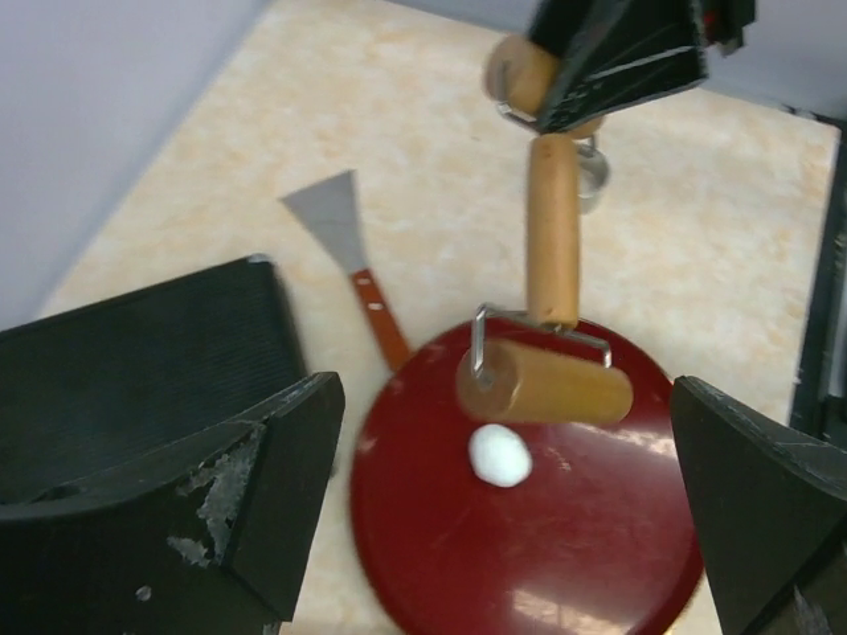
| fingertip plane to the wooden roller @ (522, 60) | 172 mm. |
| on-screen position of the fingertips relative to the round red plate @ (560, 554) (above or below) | Above. |
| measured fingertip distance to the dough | 332 mm. |
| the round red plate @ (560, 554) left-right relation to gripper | Right. |
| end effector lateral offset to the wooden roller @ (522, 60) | Right by 9 mm. |
